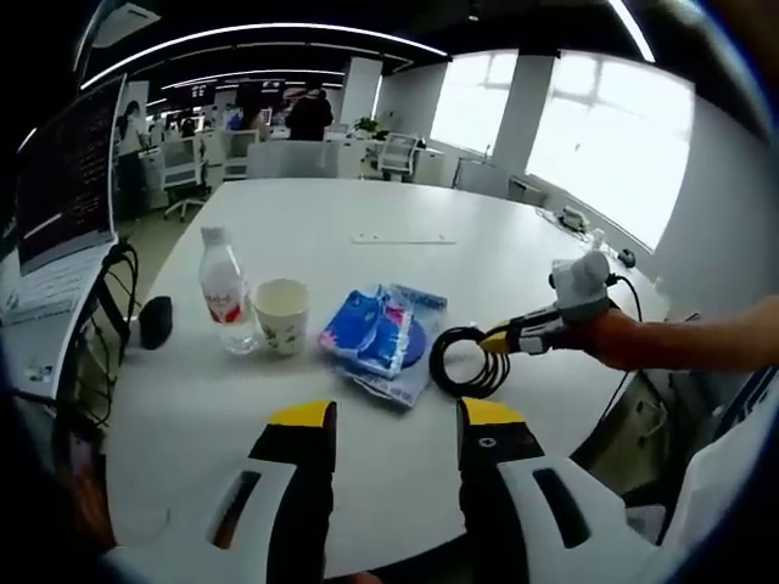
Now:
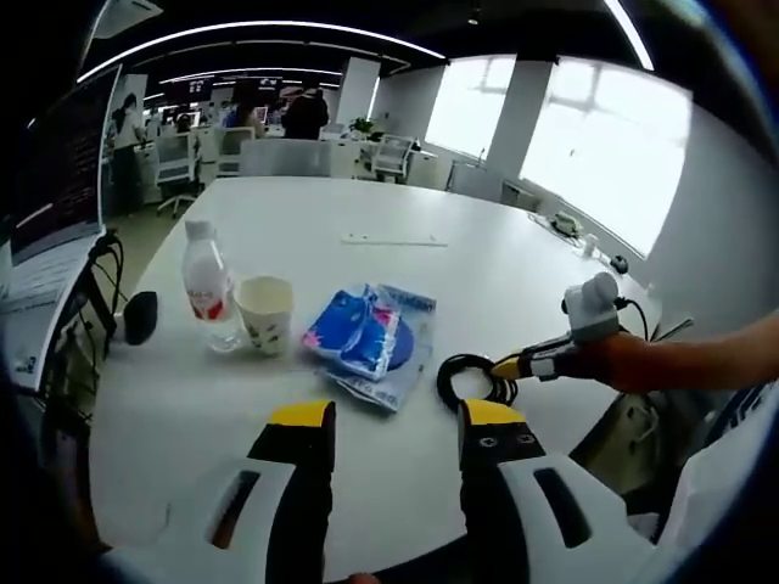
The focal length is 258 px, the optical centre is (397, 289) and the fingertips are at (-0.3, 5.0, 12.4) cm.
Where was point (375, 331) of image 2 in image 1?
[389, 330]
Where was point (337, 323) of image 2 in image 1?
[352, 322]
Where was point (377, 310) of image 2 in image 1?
[390, 310]
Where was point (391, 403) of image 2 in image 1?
[406, 400]
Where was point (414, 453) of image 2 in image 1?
[428, 448]
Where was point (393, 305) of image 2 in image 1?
[406, 305]
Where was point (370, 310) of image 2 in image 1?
[383, 310]
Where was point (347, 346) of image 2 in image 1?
[363, 345]
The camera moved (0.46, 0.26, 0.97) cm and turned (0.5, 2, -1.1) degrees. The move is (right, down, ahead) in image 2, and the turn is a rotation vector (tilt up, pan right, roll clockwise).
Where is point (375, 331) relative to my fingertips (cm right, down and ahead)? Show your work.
Match in image 1: (389, 330)
Lens distortion: small
Without the rotation = (389, 330) rotated by (-0.5, -2, 1.1) degrees = (379, 332)
Disparity in x = 379 − 375 = 4 px, too small to triangulate
Depth by eye ≈ 34.5 cm
Right of the camera = (x − centre x) × depth ÷ focal length = (375 − 397) × 34.5 ÷ 258 = -2.9 cm
Down from the camera = (y − centre y) × depth ÷ focal length = (331 − 289) × 34.5 ÷ 258 = 5.6 cm
From the fingertips = (right, down, depth) − fingertips = (-2.9, 5.6, 34.5) − (-0.3, 5.0, 12.4) = (-2.6, 0.6, 22.1) cm
Would the fingertips close on that exact spot? no
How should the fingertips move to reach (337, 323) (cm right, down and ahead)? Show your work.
Match in image 1: (352, 322)
Lens distortion: small
Without the rotation = (352, 322) rotated by (-0.5, -2, 1.1) degrees = (342, 324)
Disparity in x = 342 − 337 = 5 px, too small to triangulate
Depth by eye ≈ 34.1 cm
Right of the camera ≈ -8.1 cm
Down from the camera ≈ 4.5 cm
From the fingertips = (right, down, depth) − fingertips = (-8.1, 4.5, 34.1) − (-0.3, 5.0, 12.4) = (-7.8, -0.5, 21.7) cm
Would the fingertips close on that exact spot? no
